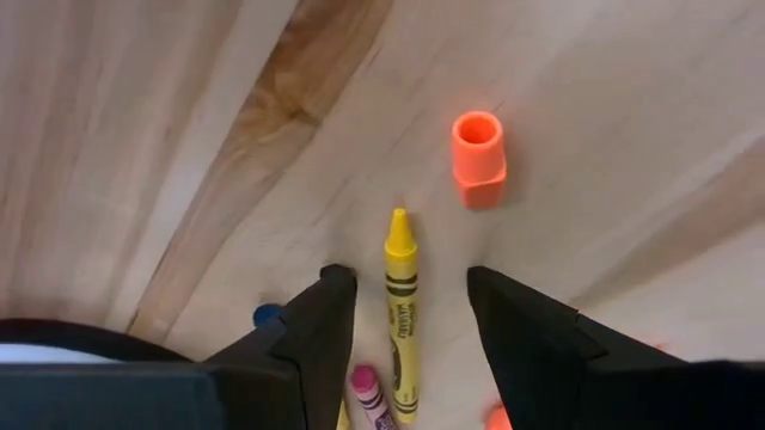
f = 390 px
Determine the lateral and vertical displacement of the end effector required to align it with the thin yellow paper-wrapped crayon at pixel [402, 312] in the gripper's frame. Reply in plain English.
The move is 0.6 cm to the left and 0.1 cm down.
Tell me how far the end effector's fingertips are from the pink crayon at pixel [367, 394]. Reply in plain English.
Approximately 4.2 cm.
